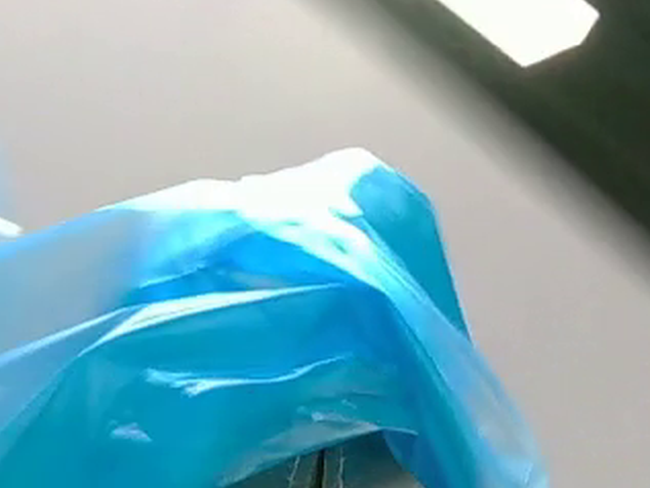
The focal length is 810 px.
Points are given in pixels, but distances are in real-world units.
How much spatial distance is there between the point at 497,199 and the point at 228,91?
275mm

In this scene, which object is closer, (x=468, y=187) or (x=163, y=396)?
(x=163, y=396)

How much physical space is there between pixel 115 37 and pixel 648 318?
56.7 centimetres

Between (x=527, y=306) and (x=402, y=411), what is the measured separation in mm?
638

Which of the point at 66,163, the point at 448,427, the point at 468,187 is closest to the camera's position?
the point at 448,427

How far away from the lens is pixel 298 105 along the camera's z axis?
30.77 inches

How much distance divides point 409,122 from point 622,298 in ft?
0.87

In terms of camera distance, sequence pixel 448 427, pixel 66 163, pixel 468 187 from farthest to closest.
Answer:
pixel 468 187, pixel 66 163, pixel 448 427

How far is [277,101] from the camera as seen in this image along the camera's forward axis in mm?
780

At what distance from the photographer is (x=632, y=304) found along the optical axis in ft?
2.46

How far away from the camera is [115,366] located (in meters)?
0.12

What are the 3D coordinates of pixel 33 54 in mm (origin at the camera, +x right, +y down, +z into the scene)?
(-263, -171, 754)

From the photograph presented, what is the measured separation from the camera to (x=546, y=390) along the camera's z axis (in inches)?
27.09

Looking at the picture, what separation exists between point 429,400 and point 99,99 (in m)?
0.69

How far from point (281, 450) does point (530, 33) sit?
0.99m

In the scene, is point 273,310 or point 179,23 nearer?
point 273,310

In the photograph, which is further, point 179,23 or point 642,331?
point 179,23

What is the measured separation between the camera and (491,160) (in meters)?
0.80

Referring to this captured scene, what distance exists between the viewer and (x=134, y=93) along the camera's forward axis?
754 mm

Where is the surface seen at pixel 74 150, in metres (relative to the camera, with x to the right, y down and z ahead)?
(-0.218, -0.080, 0.720)

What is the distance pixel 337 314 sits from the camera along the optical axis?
11.6cm

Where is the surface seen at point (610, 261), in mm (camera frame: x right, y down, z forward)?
(276, 17, 768)

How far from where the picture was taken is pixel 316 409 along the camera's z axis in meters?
0.11
